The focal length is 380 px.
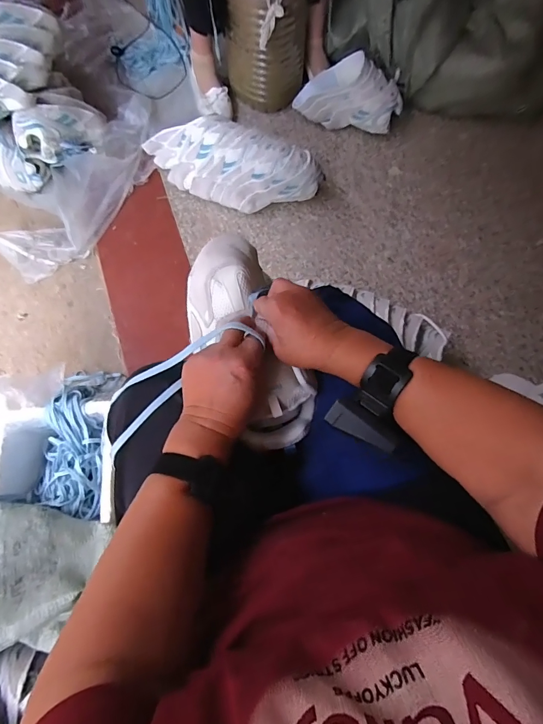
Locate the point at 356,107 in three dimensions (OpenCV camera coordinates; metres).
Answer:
(0.225, -0.674, 1.010)

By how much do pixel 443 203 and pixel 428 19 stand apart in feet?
1.478

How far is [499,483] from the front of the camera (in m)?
0.282

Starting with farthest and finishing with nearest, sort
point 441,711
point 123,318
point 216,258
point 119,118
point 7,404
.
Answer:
point 119,118, point 123,318, point 7,404, point 216,258, point 441,711

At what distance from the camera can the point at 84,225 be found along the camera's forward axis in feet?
3.174

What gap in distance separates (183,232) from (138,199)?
0.157 m

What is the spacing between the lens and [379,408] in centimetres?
35.0

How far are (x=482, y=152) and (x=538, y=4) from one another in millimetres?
338

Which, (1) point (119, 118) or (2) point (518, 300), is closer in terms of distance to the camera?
(2) point (518, 300)

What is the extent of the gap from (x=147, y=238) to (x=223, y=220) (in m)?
0.202

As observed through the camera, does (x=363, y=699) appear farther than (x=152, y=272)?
No

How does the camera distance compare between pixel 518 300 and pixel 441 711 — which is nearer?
pixel 441 711

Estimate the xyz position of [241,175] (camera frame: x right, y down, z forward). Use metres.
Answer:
(-0.073, -0.446, 0.912)

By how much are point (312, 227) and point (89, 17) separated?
1.014 m

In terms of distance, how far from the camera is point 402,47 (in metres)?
1.053

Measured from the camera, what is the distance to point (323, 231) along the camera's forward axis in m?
1.000

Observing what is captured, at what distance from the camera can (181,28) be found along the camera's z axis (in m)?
1.095

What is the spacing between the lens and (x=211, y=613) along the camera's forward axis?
11.82 inches

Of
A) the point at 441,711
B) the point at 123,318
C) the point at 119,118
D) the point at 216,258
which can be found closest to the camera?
the point at 441,711

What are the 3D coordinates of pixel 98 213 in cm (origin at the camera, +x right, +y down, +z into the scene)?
(-44.9, -38.6, 99.0)

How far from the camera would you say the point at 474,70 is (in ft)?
3.297

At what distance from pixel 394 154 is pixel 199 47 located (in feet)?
1.981

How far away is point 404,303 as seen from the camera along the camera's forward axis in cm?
93.6
